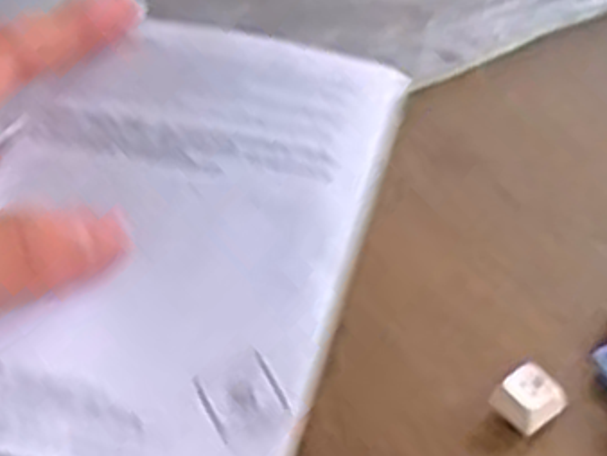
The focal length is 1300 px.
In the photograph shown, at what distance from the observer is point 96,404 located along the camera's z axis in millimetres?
318

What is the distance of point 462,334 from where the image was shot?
0.449 m

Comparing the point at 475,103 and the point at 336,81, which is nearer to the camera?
the point at 336,81

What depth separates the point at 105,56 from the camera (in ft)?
1.239

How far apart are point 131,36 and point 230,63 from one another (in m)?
0.030

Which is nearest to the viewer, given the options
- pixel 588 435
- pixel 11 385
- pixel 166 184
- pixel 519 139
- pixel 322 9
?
pixel 11 385

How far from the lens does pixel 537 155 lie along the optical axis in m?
0.517

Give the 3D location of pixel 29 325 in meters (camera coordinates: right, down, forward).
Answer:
(-0.068, 0.024, 0.330)

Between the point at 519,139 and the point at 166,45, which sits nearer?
the point at 166,45

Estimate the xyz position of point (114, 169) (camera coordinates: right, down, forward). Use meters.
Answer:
(-0.052, -0.016, 0.361)

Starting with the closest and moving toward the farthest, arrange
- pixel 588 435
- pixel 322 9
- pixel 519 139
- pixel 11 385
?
pixel 11 385 → pixel 588 435 → pixel 519 139 → pixel 322 9

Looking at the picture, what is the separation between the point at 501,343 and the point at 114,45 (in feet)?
0.557

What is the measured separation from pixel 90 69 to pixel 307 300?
99 millimetres

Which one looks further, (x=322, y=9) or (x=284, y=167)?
(x=322, y=9)

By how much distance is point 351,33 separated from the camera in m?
0.568

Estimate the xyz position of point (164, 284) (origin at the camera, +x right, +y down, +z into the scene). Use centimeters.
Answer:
(-3.5, 1.4, 33.6)

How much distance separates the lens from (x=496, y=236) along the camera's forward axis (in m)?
0.481

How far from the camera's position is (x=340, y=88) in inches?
14.55

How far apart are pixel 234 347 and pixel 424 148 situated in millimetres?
200

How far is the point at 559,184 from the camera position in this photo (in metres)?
0.507

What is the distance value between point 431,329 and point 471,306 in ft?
0.065

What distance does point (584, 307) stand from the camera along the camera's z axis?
465mm

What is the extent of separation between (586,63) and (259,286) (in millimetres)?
279
